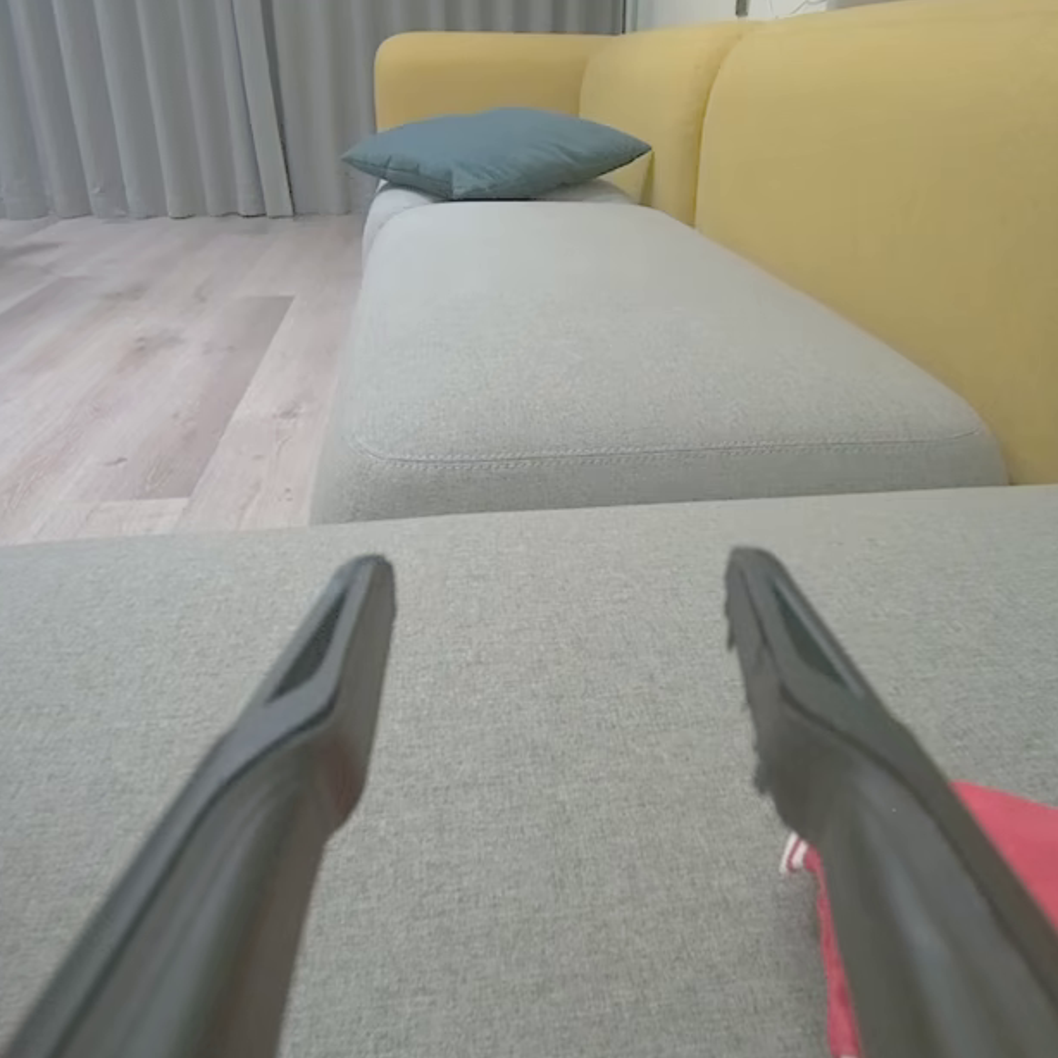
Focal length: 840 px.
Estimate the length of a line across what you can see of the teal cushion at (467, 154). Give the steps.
Physical size: about 63.8 cm
Edges: (347, 154), (643, 154)
Apparent size = 643 - 347 = 296 px
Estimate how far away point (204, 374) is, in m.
1.752
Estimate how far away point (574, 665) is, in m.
0.328
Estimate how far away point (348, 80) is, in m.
3.367
